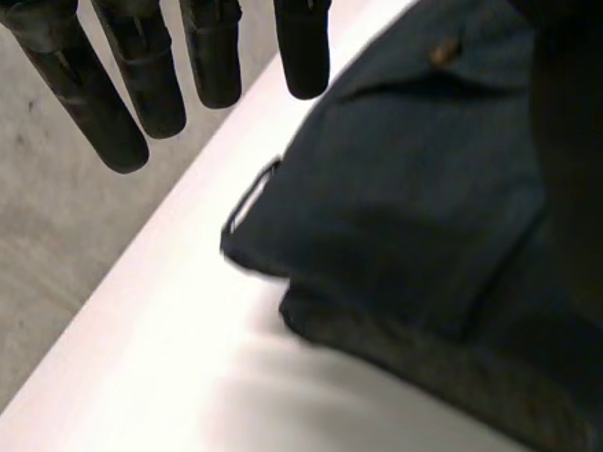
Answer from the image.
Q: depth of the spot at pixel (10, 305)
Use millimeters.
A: 539 mm.
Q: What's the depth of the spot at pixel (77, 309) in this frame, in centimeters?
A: 58 cm.
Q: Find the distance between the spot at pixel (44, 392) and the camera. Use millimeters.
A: 480 mm.
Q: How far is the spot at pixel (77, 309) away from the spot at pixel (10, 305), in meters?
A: 0.07 m.
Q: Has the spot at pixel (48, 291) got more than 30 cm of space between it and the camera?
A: Yes.
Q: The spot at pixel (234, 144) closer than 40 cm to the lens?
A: No.
